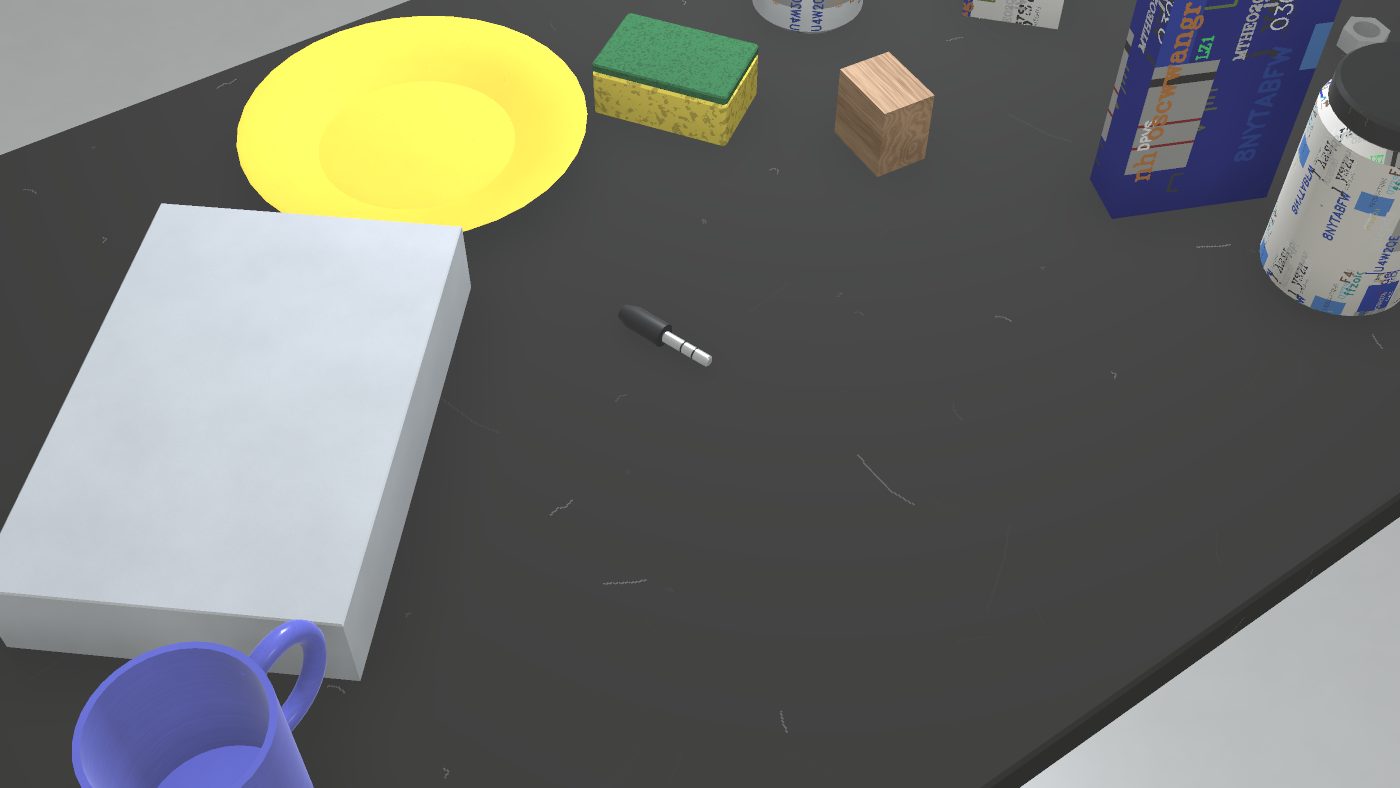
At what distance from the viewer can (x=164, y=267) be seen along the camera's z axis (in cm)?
78.4

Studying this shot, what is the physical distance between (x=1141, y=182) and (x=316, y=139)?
478 mm

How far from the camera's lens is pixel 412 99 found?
939mm

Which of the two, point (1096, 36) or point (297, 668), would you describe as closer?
point (297, 668)

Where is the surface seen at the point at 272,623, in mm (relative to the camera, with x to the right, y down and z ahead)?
(-181, 97, 652)

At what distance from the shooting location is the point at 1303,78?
2.706 feet

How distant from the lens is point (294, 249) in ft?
2.602

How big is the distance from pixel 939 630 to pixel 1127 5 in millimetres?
508

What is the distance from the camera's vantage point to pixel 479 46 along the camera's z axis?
0.956 meters

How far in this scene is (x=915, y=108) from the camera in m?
0.876

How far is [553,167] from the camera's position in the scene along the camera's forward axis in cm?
87.8

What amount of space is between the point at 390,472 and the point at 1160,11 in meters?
0.447

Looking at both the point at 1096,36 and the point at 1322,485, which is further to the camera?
the point at 1096,36

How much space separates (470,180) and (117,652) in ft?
1.116

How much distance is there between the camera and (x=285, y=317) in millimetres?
762

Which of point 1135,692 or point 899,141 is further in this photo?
point 899,141

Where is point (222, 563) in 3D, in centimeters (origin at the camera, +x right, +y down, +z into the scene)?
(-20.7, 7.3, 66.7)
